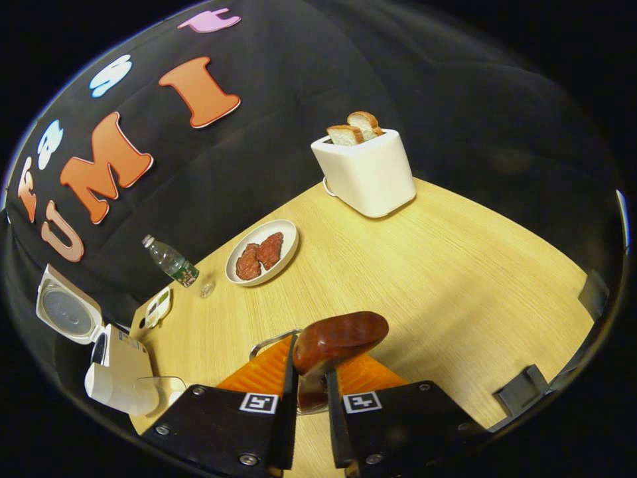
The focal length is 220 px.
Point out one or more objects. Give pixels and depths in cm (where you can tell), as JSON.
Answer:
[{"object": "rice cooker", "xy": [115, 359]}, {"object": "wooden spoon", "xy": [337, 335]}, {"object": "tabletop", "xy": [446, 266], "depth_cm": 24.2}]

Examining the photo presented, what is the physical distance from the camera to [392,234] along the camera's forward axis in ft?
1.102

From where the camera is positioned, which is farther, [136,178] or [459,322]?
[136,178]

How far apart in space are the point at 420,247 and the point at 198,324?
0.469 meters

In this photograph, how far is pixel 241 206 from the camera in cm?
62.9

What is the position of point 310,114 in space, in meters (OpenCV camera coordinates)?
(-0.020, -0.423, 0.539)

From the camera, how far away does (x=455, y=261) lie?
23.9cm

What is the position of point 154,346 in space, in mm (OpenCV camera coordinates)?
(-450, 338, 387)

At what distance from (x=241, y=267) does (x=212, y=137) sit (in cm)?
41.8

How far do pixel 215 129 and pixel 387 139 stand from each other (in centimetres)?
47.3

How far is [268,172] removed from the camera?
1.974 ft

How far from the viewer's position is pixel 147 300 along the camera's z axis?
673 mm

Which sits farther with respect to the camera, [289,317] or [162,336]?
[162,336]

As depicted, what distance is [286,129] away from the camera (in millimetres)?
544

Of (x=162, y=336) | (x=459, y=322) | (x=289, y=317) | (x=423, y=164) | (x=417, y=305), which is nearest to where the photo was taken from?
(x=459, y=322)

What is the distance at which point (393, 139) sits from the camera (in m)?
0.278

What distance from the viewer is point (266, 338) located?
0.930 ft

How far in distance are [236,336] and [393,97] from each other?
87.3 cm
